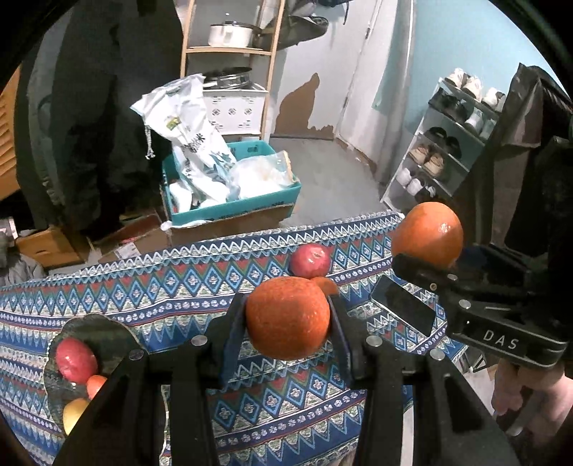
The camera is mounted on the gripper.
- How much farther from the viewer is point (124, 320) than point (287, 285)? Measure in millimeters.
- 162 mm
- How much farther from the viewer is point (206, 233) than point (244, 282)? Measure in millimeters.
- 166 mm
- How much farther from the viewer is point (260, 250) than point (324, 319)? Measure in millimeters.
- 296 mm
- How much distance separates the camera from point (383, 276)? Measure in millimeters.
- 427 mm
- How far is point (324, 319) located from point (383, 276)? Measure in millimeters.
- 380 mm
